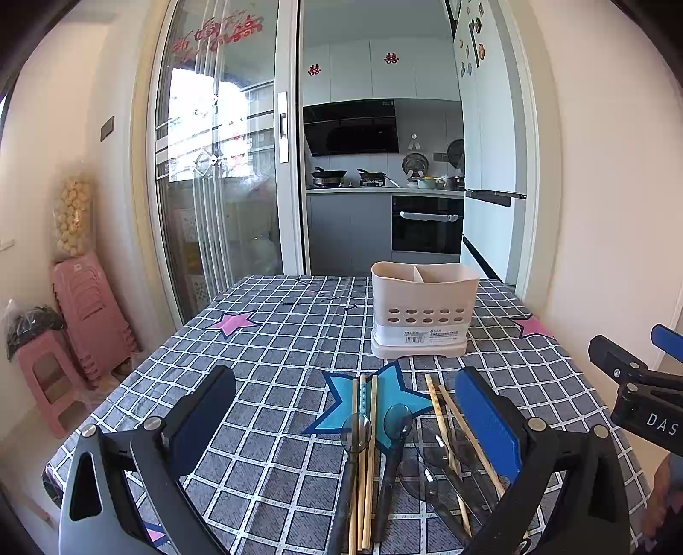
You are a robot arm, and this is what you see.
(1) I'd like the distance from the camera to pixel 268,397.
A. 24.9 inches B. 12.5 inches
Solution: B.
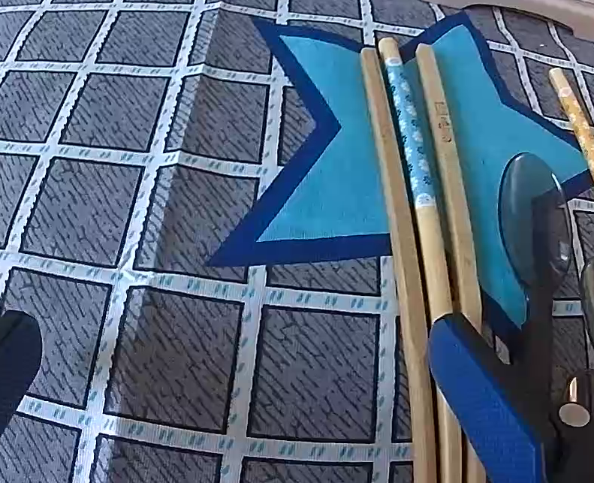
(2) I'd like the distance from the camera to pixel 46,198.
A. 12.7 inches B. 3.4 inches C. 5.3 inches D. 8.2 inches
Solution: C.
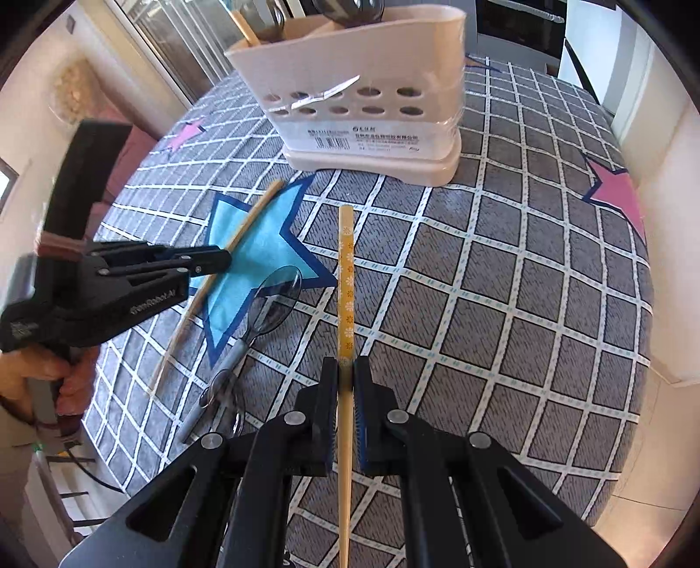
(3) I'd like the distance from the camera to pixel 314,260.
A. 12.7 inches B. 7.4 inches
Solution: B.
